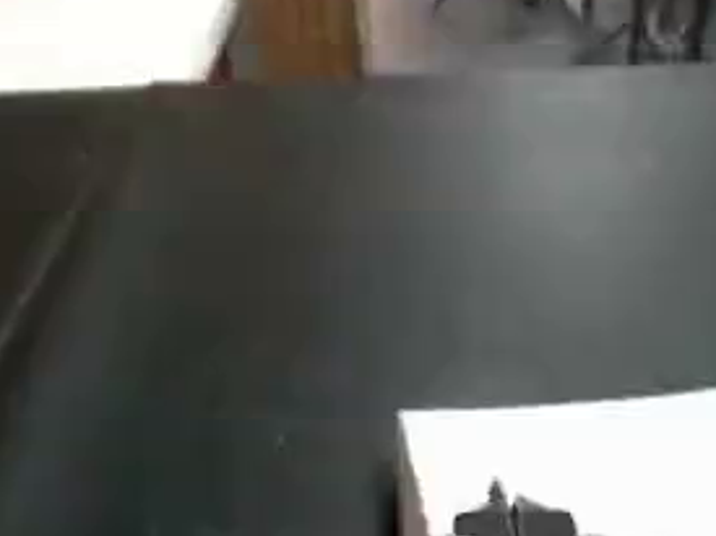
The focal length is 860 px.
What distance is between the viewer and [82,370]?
0.40 m

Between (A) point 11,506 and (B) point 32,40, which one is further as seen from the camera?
(B) point 32,40

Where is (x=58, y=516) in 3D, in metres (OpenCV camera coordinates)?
(-0.108, 0.091, 0.325)

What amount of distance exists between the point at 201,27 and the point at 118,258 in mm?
398

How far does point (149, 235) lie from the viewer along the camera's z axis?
0.49m

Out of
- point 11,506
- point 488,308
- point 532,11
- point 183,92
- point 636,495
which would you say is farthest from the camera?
point 532,11

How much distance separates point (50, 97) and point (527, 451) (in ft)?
1.61

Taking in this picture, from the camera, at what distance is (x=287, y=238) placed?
47.4cm

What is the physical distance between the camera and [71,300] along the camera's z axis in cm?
44.4

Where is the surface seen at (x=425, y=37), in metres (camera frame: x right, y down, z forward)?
(0.271, -0.876, 3.326)

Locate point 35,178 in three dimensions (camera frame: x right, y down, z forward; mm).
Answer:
(-194, -54, 557)

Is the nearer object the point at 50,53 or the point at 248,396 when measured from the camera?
the point at 248,396

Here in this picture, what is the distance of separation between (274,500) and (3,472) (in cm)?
10.9

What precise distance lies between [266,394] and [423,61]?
2.88 metres

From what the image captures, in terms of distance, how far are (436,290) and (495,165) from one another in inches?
5.27

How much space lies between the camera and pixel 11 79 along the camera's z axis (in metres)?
0.73

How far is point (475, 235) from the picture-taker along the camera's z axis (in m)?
0.46

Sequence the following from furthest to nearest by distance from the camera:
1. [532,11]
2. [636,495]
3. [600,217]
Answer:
[532,11], [600,217], [636,495]

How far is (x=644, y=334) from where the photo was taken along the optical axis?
1.239 feet

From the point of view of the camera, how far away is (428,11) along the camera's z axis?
358.7 centimetres

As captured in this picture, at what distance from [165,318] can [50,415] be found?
7.2 cm

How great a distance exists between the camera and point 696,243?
437mm

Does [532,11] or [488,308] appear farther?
[532,11]
